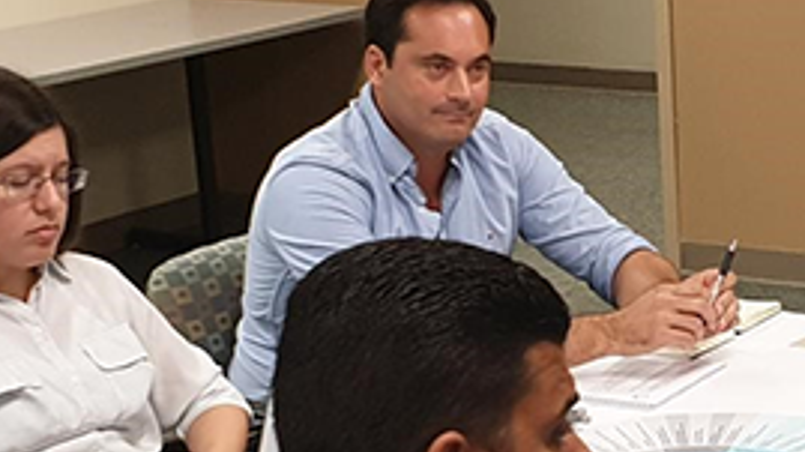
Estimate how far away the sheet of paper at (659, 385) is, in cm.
268.6
